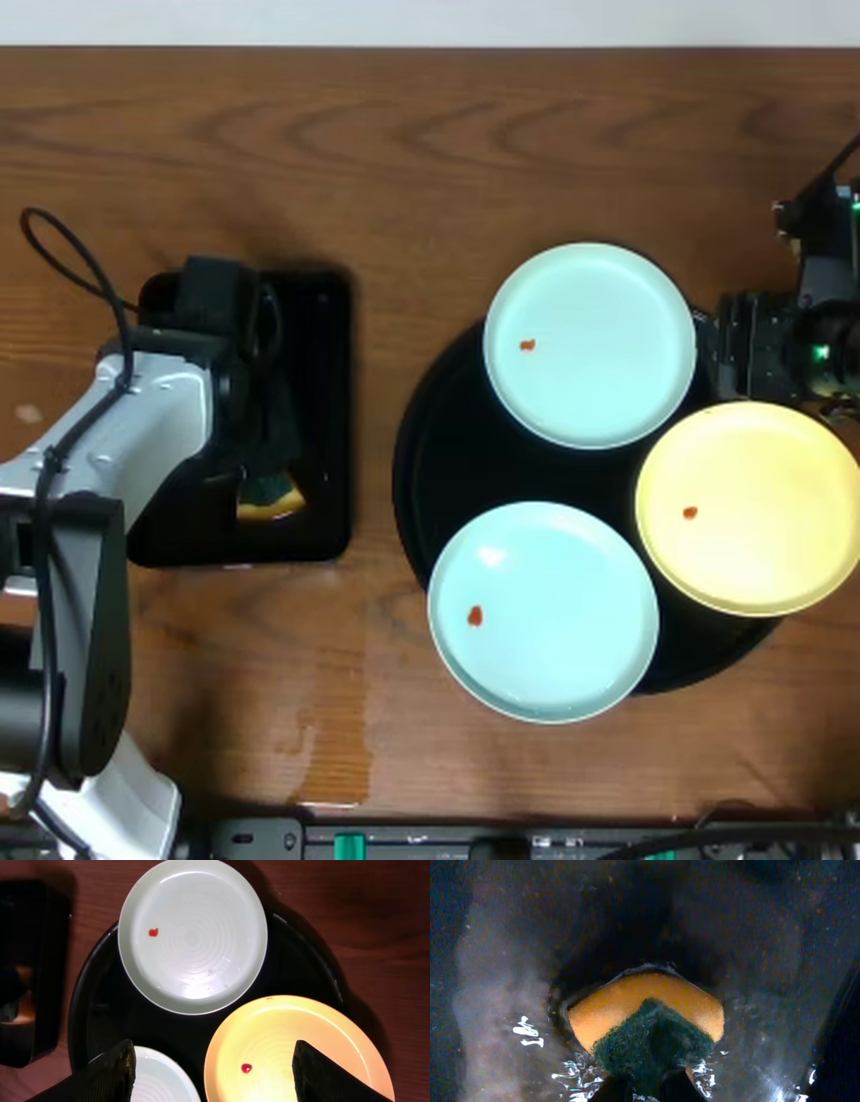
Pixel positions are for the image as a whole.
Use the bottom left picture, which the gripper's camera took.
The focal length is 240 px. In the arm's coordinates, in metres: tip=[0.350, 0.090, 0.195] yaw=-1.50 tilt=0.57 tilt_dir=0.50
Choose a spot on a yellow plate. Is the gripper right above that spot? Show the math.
Yellow plate: at (287, 1048)
Where the gripper would land: (253, 1017)
Error right in the picture: about 0.038 m
Error up in the picture: about -0.035 m
Picture right, in the arm's axes = (cos(yaw), sin(yaw)) = (cos(-1.50), sin(-1.50)) = (0.071, -0.997)
Picture up, in the arm's axes = (-sin(yaw), cos(yaw)) = (0.997, 0.071)
Move = error right * picture right + error up * picture up = 0.038 * (0.071, -0.997) + (-0.035) * (0.997, 0.071) = (-0.032, -0.040) m
Goal = tip + move = (0.350, 0.090) + (-0.032, -0.040) = (0.318, 0.050) m
Distance to move = sqrt((-0.032)^2 + (-0.040)^2) = 0.051 m
Lined up (within 0.02 m)? 0.051 >= 0.02, so no
